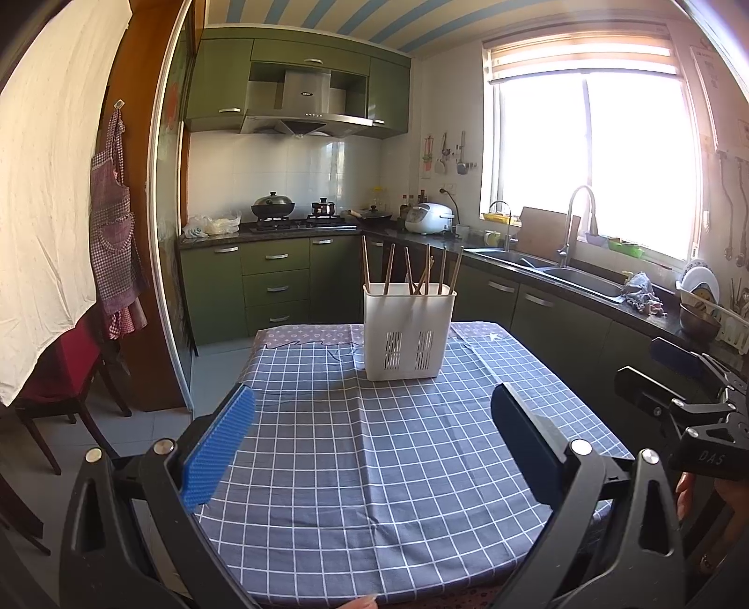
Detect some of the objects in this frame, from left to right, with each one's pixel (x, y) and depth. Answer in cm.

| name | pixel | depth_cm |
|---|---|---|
| black cooking pot | [274, 205] | 181.2 |
| range hood | [305, 103] | 170.2 |
| checkered tablecloth | [342, 486] | 28.2 |
| white rice cooker | [427, 218] | 179.1 |
| stainless steel sink | [514, 257] | 142.8 |
| wooden cutting board | [541, 234] | 135.5 |
| stainless steel sink | [599, 286] | 99.5 |

